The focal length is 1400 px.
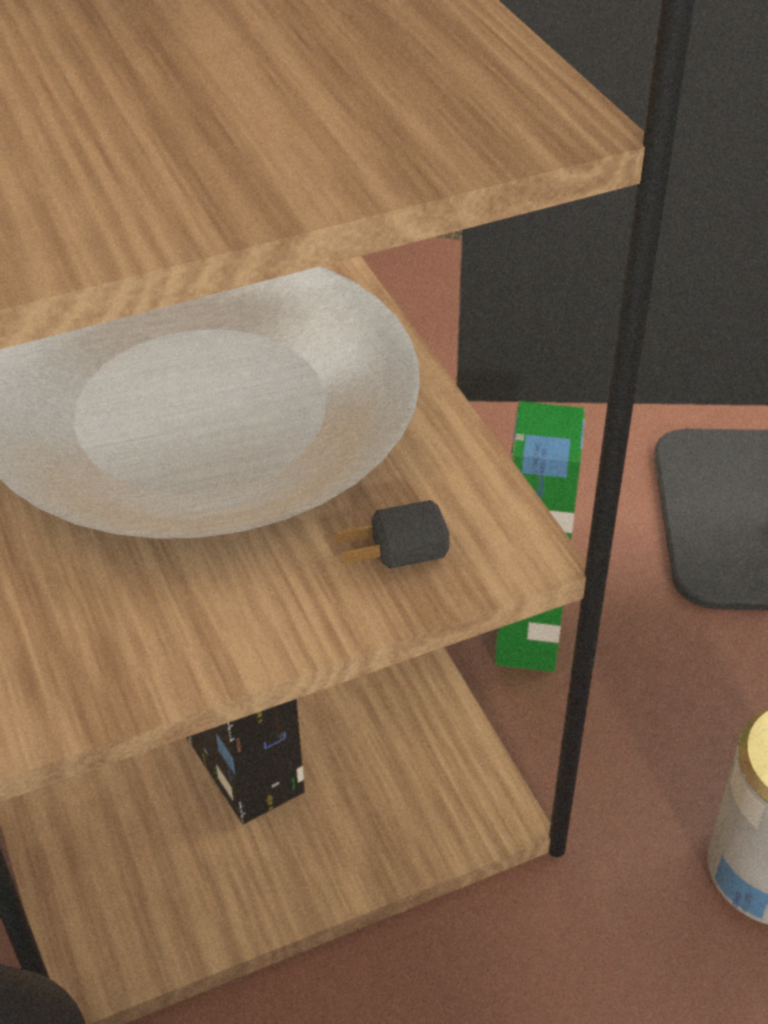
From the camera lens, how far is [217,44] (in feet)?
1.74

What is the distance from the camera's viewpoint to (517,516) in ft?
2.15

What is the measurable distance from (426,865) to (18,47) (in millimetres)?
469

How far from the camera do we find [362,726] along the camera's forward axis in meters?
0.84

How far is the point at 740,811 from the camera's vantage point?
71.6 cm

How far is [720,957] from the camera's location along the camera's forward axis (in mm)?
745

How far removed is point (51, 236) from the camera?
441 millimetres

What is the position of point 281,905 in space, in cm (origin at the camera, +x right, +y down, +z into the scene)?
(-5.5, 21.1, 75.4)

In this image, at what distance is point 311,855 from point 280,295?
0.31 metres

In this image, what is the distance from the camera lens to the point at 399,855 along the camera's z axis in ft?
2.54

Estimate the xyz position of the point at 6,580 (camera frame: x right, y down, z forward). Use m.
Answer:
(-0.169, 0.031, 0.630)

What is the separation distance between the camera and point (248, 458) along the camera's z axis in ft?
2.23

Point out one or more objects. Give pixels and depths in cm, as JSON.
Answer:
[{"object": "plug", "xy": [400, 535], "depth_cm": 62.2}]

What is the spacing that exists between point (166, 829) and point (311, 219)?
0.45 meters

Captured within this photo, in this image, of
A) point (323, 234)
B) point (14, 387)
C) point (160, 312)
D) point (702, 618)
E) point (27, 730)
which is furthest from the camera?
point (702, 618)

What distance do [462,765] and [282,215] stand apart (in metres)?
0.45

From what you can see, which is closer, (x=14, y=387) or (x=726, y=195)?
(x=14, y=387)

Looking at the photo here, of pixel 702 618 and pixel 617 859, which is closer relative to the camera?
pixel 617 859
